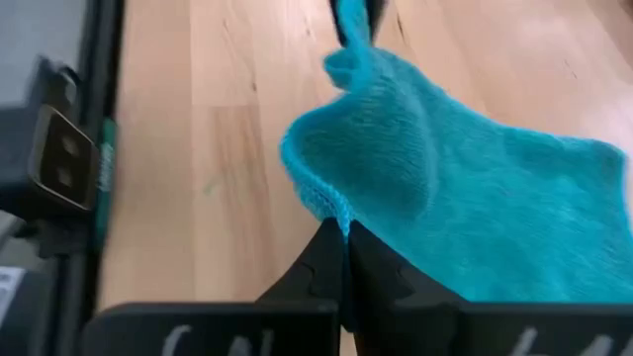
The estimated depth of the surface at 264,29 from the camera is 271 mm.
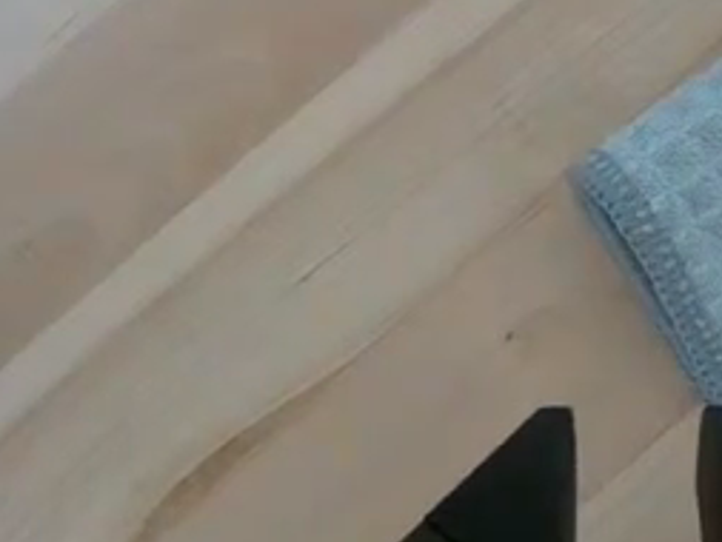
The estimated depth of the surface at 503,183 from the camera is 171 mm.
